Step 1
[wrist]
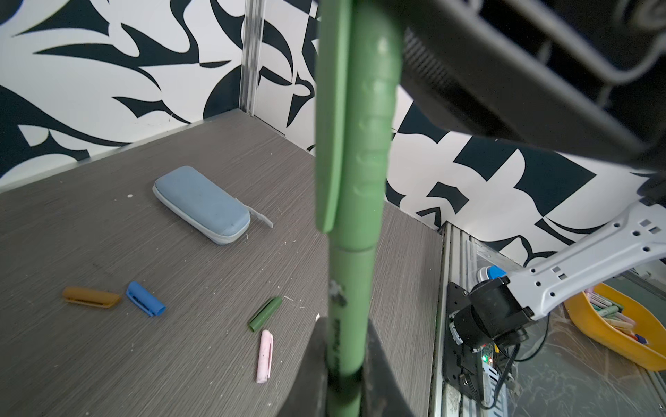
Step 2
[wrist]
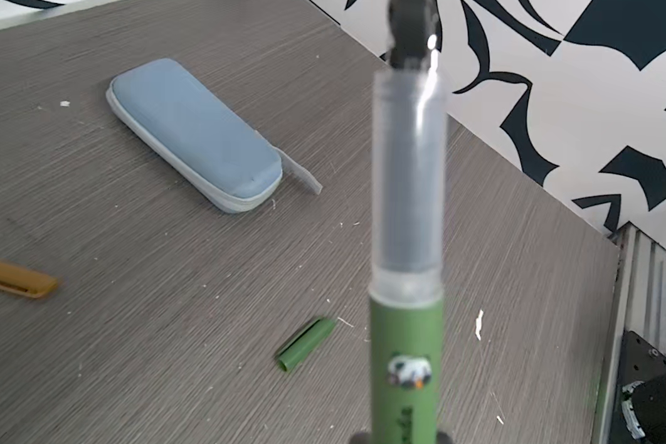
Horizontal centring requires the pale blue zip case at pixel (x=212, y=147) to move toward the right.
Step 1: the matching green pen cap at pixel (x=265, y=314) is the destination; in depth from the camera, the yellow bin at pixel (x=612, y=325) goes closer
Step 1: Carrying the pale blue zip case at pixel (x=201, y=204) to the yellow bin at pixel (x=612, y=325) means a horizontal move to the right in the frame.
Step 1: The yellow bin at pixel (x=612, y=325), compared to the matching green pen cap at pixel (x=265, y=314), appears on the right side in the image.
